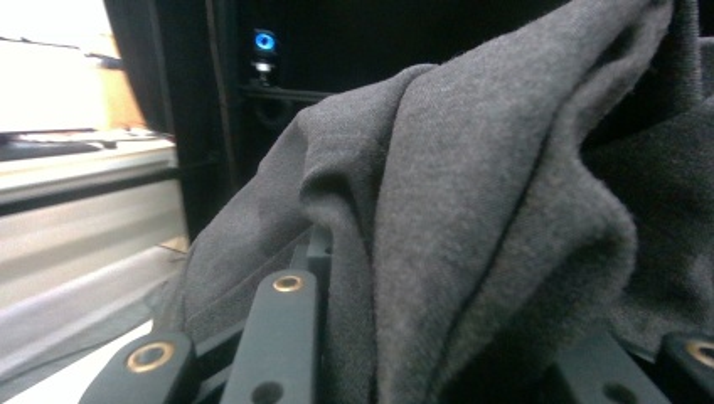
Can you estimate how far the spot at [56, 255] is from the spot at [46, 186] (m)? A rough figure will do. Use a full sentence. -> As the crow flies, the spot at [46, 186] to the spot at [56, 255] is 0.49 m.
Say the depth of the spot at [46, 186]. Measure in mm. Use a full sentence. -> The spot at [46, 186] sits 1035 mm from the camera.
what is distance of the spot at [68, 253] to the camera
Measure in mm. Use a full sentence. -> The spot at [68, 253] lies at roughly 1412 mm from the camera.
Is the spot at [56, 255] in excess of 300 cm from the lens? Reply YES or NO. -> NO
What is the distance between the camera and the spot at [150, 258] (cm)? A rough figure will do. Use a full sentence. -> The spot at [150, 258] is at a depth of 173 cm.
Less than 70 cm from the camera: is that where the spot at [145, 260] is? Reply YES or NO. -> NO
